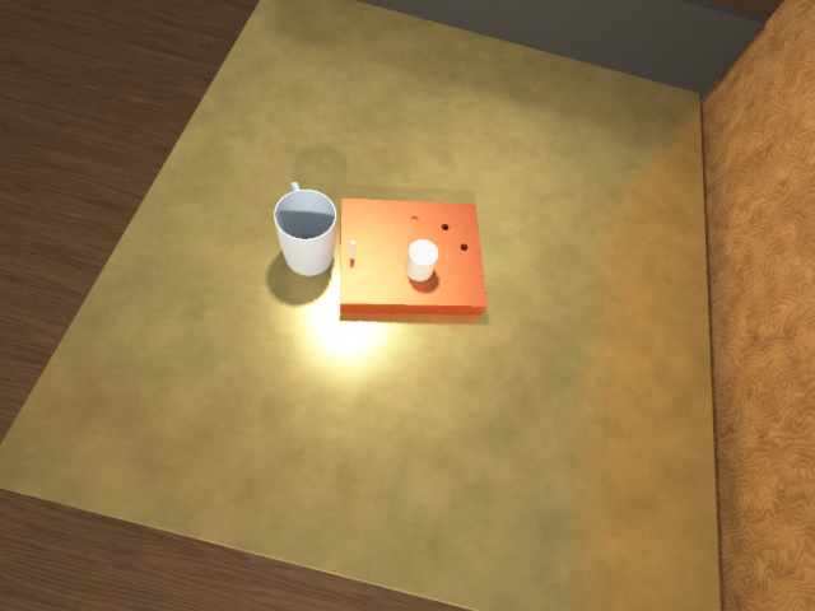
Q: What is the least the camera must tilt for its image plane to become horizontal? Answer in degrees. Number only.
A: 26
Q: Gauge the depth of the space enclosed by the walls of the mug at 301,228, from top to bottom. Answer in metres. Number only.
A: 0.104
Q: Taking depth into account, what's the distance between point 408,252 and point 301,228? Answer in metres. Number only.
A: 0.166
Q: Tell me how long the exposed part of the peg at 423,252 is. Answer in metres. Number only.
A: 0.046
